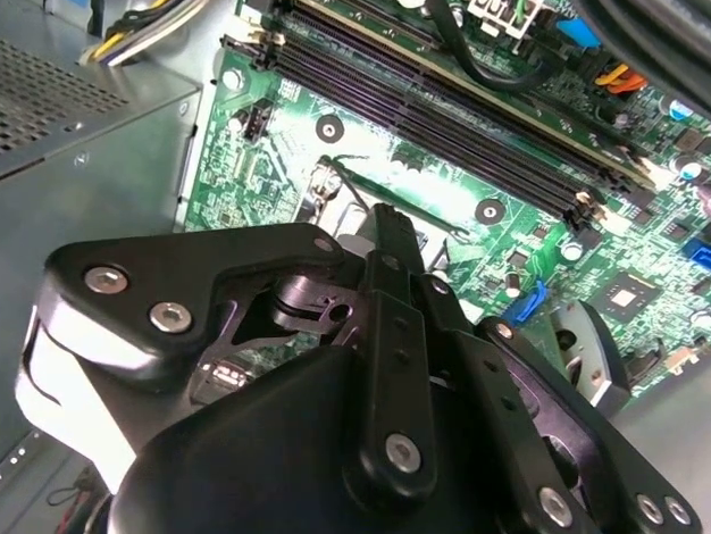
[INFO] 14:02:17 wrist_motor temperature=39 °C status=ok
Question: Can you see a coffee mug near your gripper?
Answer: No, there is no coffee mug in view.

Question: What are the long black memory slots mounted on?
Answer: The green circuit board

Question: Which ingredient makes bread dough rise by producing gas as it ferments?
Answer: Yeast

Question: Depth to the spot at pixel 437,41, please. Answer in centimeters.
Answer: Approximately 15.5 cm

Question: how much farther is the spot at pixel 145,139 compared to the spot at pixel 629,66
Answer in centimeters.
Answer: Approximately 6.7 cm

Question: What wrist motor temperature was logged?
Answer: 39 °C

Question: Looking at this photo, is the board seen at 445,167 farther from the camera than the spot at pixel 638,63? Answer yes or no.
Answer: Yes

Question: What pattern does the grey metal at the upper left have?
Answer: It has a grid of many small holes punched through it.

